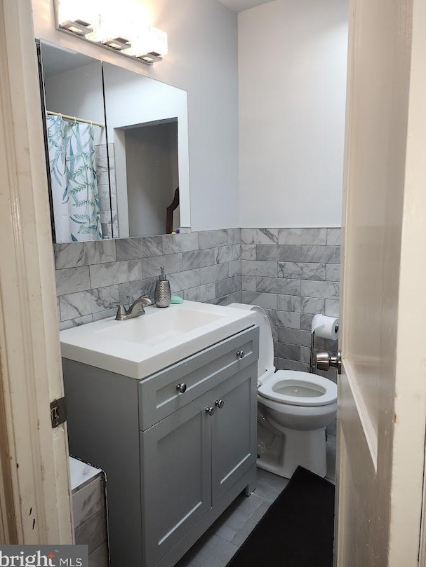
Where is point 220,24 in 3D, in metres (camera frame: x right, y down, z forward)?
(0.05, -1.53, 2.37)

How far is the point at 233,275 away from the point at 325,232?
2.16 feet

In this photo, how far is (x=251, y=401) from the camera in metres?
2.05

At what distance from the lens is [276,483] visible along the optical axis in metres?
2.23

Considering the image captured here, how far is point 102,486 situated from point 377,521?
94 cm

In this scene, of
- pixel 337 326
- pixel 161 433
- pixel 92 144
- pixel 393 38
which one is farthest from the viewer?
pixel 337 326

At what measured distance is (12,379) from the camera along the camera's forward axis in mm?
806

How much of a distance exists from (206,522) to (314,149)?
79.8 inches

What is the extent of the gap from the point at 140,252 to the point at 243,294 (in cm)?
97

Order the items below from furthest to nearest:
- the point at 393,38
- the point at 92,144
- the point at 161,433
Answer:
the point at 92,144
the point at 161,433
the point at 393,38

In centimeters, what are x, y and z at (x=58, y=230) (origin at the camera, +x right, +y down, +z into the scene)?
(-61, -21, 161)

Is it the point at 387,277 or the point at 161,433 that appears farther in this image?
the point at 161,433

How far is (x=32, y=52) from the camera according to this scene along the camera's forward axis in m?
0.80

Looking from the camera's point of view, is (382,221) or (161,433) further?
(161,433)

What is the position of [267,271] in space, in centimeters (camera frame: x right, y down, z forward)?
(35, -8, 266)

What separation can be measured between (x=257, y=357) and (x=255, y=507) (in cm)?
74

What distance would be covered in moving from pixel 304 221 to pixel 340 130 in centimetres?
55

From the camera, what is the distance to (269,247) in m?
2.63

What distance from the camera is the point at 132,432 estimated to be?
139 centimetres

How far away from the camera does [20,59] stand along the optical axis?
2.48ft

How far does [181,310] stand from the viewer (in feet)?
6.73

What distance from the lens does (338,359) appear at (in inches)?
40.0

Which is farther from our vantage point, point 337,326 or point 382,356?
point 337,326
